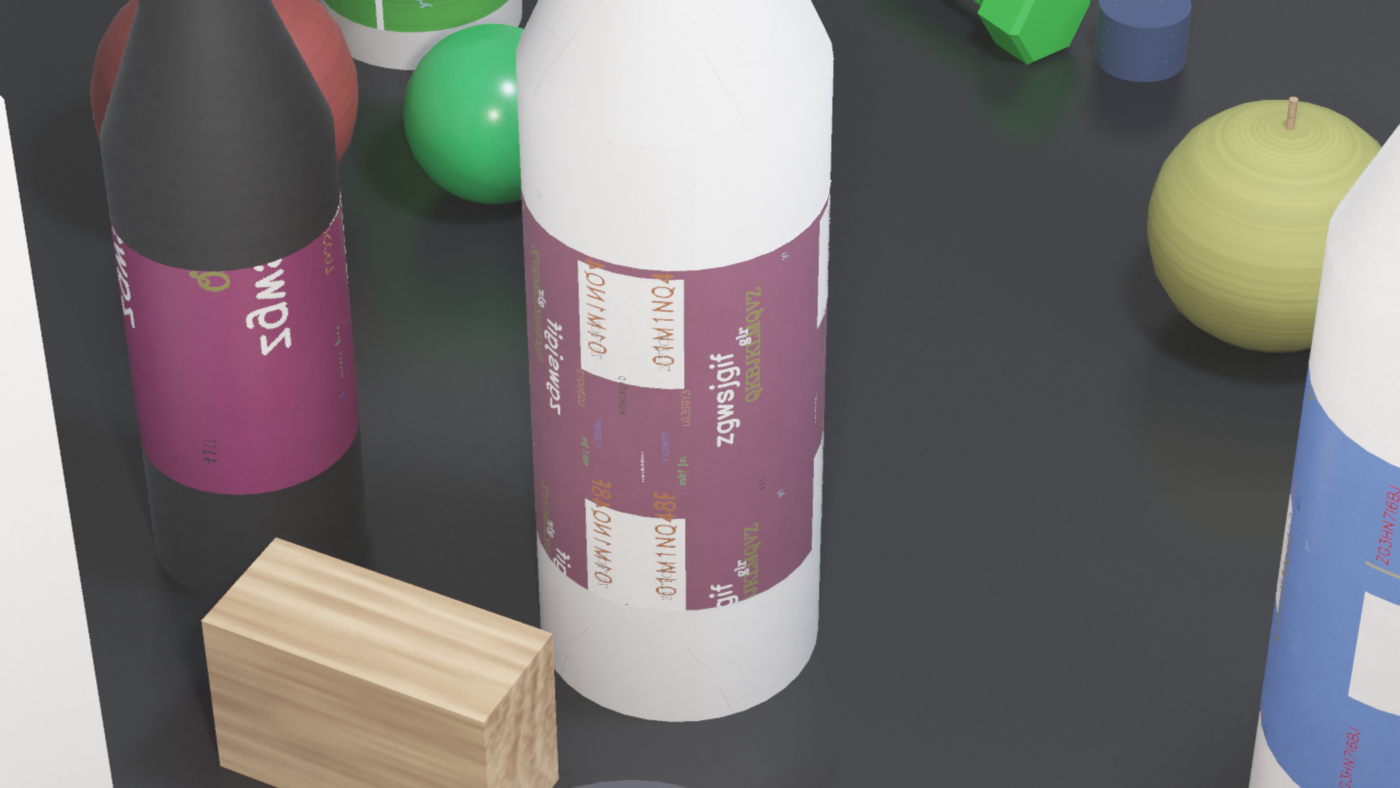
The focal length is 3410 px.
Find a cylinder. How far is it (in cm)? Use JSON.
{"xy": [1142, 38], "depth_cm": 112.6}
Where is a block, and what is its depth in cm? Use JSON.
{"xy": [374, 682], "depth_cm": 84.1}
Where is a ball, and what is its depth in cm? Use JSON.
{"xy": [468, 114], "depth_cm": 104.6}
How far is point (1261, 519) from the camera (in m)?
0.97
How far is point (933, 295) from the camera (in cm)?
104.7
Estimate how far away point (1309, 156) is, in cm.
98.4
